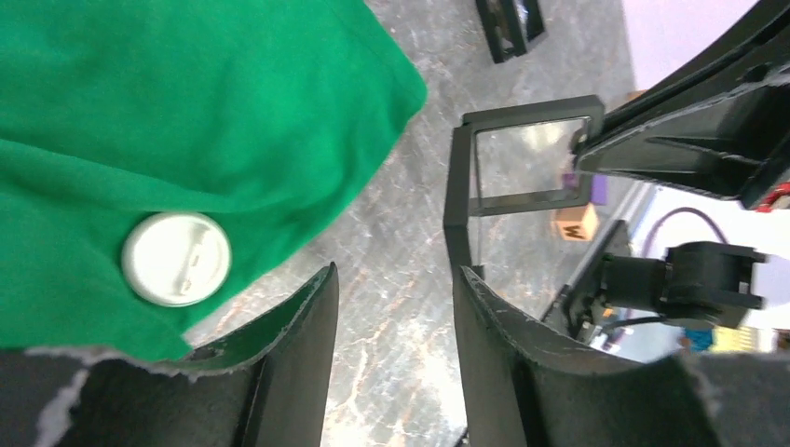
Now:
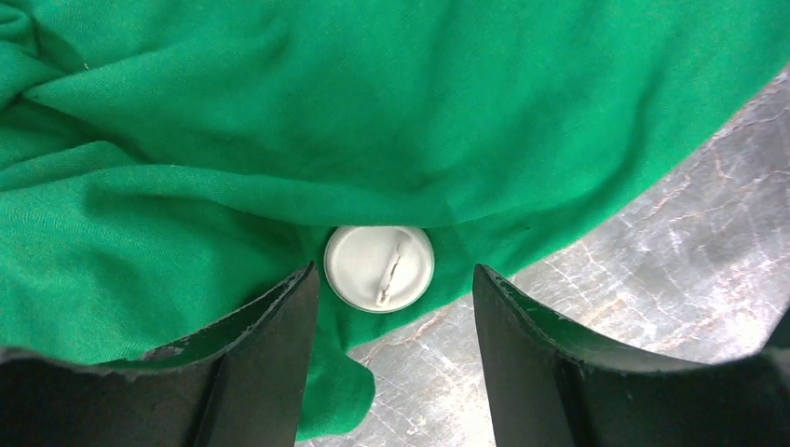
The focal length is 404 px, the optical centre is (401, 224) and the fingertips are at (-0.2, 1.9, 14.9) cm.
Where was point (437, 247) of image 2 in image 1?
[232, 237]
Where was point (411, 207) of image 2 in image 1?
[212, 199]
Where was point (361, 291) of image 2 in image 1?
[164, 287]
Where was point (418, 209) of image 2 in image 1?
[218, 200]
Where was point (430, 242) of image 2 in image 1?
[226, 233]
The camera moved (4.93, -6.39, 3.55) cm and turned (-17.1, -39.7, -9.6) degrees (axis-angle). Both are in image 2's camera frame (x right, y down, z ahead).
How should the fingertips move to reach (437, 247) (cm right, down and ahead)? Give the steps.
Same point in image 1: (232, 237)
Lens distortion: small
Without the rotation = (232, 237) rotated by (17.1, 39.7, 9.6) degrees = (536, 106)
Shift in y = 106 - 247 = -141 px
Pixels from centre = 106 - 224 = -118 px
Depth = (focal length × move down - pixels from centre × move ahead) / shift = (404 × (-6.39) - (-118) × 3.55) / (-141) = (-2581.56 - (-418.9)) / (-141) = -2162.66 / (-141) = 15.3 cm
Right of the camera = (x - centre x) × depth / focal length = (437 - 401) × 15.3 / 404 = 1.4 cm
Down from the camera = (y - centre y) × depth / focal length = (247 - 224) × 15.3 / 404 = 0.9 cm
From the fingertips = (right, down, depth) - fingertips = (1.4, 0.9, 15.3) - (-0.2, 1.9, 14.9) = (1.6, -1.0, 0.4) cm
Would closing now pinch that exact spot? maybe
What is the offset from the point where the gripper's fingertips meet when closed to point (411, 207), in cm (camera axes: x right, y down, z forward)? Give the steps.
Same point in image 1: (212, 199)
Lens distortion: small
Without the rotation = (212, 199) rotated by (17.1, 39.7, 9.6) degrees = (523, 65)
Shift in y = 65 - 207 = -142 px
Pixels from centre = 65 - 224 = -159 px
Depth = (focal length × move down - pixels from centre × move ahead) / shift = (404 × (-6.39) - (-159) × 3.55) / (-142) = (-2581.56 - (-564.45)) / (-142) = -2017.11 / (-142) = 14.2 cm
Right of the camera = (x - centre x) × depth / focal length = (411 - 401) × 14.2 / 404 = 0.4 cm
Down from the camera = (y - centre y) × depth / focal length = (207 - 224) × 14.2 / 404 = -0.6 cm
From the fingertips = (right, down, depth) - fingertips = (0.4, -0.6, 14.2) - (-0.2, 1.9, 14.9) = (0.6, -2.5, -0.7) cm
Would closing now pinch that exact spot? no
